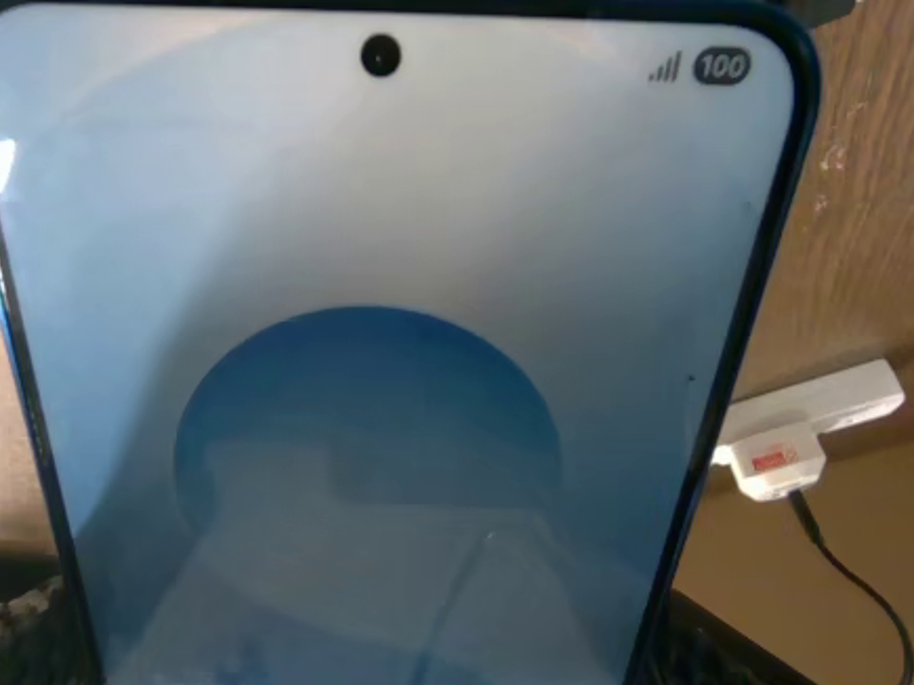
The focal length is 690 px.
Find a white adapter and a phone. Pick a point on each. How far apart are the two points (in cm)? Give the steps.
White adapter: pixel (767, 448), depth ≈ 41.6 cm
Phone: pixel (381, 227), depth ≈ 6.6 cm
Difference in the image plane ≈ 24.5 cm
Depth difference = 41.6 - 6.6 = 35.0 cm
Straight-line distance = √(difference in the image plane² + depth difference²) = √(24.5² + 35.0²) = 42.7 cm
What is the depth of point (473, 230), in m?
0.07
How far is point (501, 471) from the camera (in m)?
0.08
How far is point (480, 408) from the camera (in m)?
0.07
